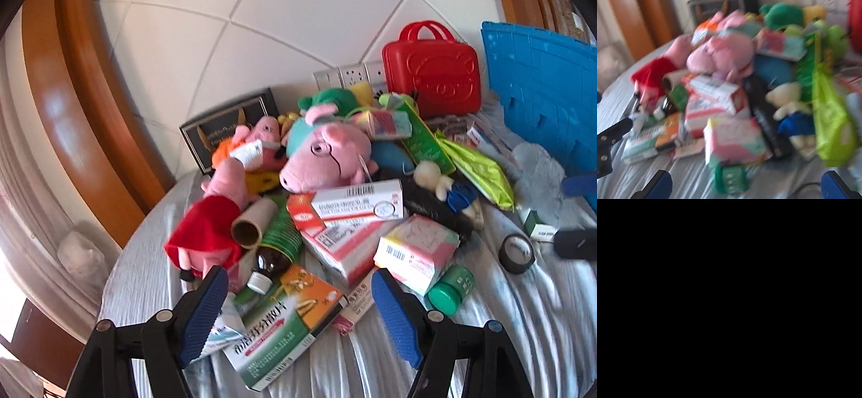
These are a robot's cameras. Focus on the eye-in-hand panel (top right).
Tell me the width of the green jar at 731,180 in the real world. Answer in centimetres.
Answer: 4.9
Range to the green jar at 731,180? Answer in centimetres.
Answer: 24.0
